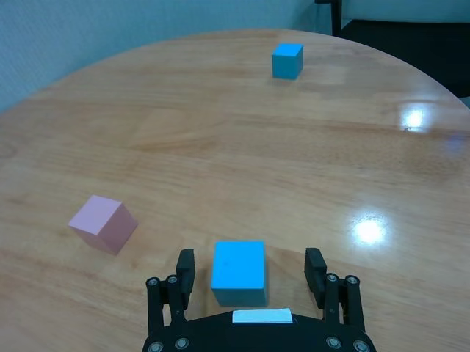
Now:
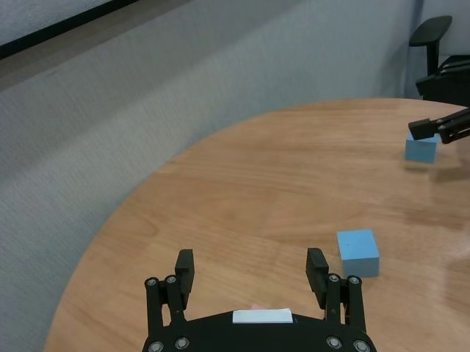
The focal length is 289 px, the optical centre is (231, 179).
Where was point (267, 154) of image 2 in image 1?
[149, 77]
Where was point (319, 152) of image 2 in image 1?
[199, 74]
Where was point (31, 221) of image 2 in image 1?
out of view
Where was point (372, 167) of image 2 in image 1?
[244, 84]
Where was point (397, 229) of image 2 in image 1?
[253, 132]
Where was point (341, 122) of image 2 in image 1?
[225, 49]
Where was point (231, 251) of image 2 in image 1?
[93, 163]
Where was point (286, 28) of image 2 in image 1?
out of view
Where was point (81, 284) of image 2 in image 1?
out of view
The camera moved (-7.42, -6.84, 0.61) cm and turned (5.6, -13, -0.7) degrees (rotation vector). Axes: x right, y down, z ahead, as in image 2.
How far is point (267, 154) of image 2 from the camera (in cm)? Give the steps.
Match in image 1: (149, 77)
Lens distortion: small
Corrected for the turn = (149, 77) rotated by (-5.6, 13, 0.7) degrees = (219, 110)
Shift in x = 219 - 267 = -48 px
Pixels from centre = 219 - 231 = -12 px
Depth = (focal length * move right - pixels from centre * move ahead) / shift = (289 * (-7.42) - (-12) * 0.61) / (-48) = (-2144.38 - (-7.32)) / (-48) = -2137.06 / (-48) = 44.5 cm
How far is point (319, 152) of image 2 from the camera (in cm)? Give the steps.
Match in image 1: (199, 74)
Lens distortion: small
Corrected for the turn = (199, 74) rotated by (-5.6, 13, 0.7) degrees = (266, 105)
Shift in x = 266 - 319 = -53 px
Pixels from centre = 266 - 231 = 35 px
Depth = (focal length * move right - pixels from centre * move ahead) / shift = (289 * (-7.42) - 35 * 0.61) / (-53) = (-2144.38 - 21.35) / (-53) = -2165.73 / (-53) = 40.9 cm
